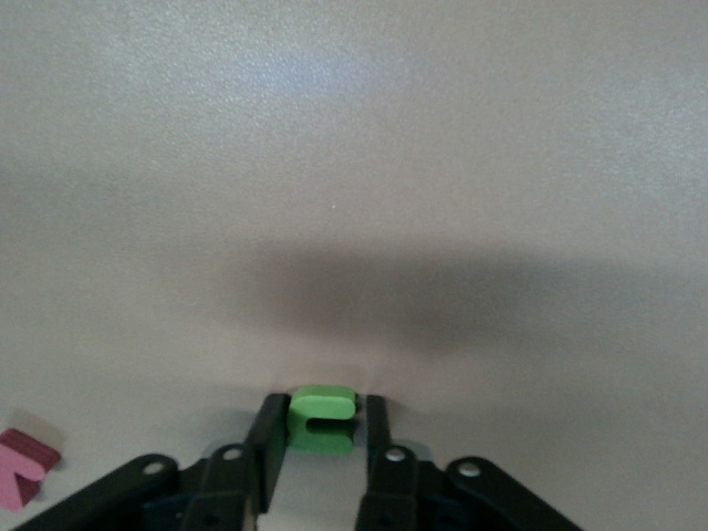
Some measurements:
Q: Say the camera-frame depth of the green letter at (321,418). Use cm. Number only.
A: 15.7
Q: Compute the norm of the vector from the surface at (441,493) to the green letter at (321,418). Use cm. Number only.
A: 6.0
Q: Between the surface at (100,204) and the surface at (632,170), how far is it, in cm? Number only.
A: 17.7
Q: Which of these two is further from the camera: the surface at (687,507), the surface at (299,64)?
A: surface at (687,507)
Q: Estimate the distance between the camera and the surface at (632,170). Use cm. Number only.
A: 13.9
